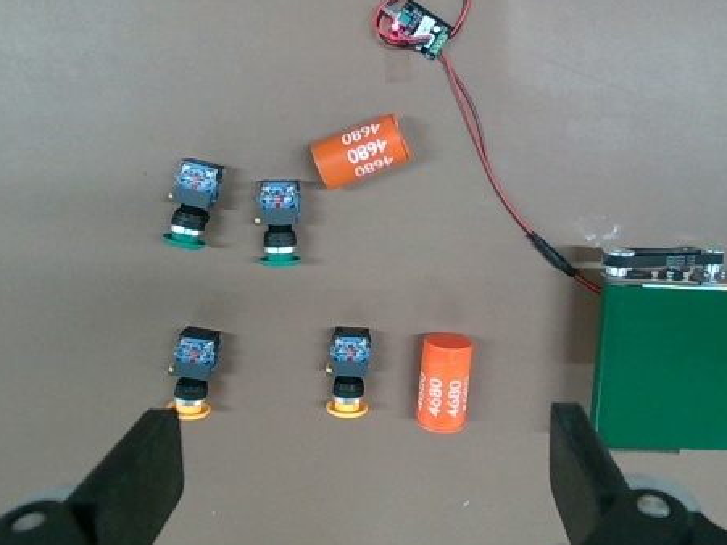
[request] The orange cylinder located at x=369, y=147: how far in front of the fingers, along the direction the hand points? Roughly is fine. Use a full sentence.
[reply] Counting only the direction the gripper points, the orange cylinder located at x=369, y=147 is ahead of the jaw tips by 0.39 m.
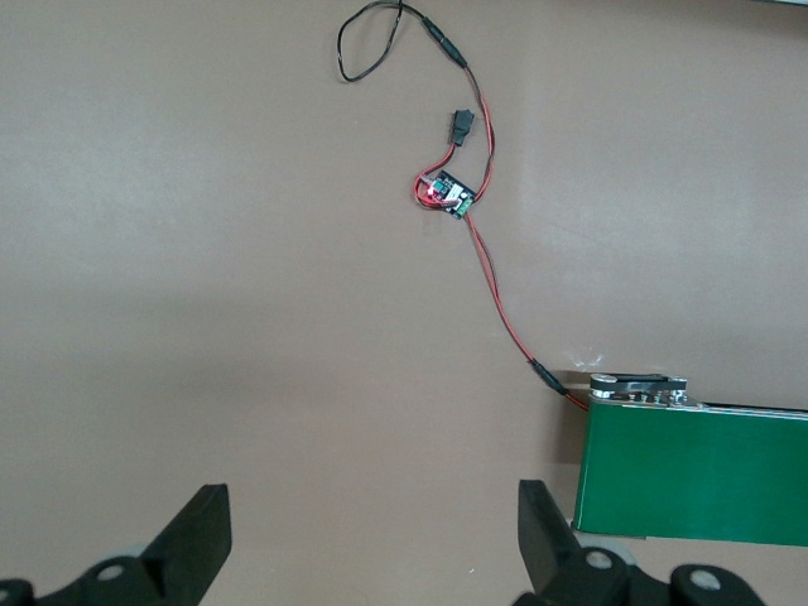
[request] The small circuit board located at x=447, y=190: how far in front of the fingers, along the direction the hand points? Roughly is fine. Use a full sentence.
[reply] Counting only the direction the gripper points, the small circuit board located at x=447, y=190 is ahead of the jaw tips by 0.40 m.
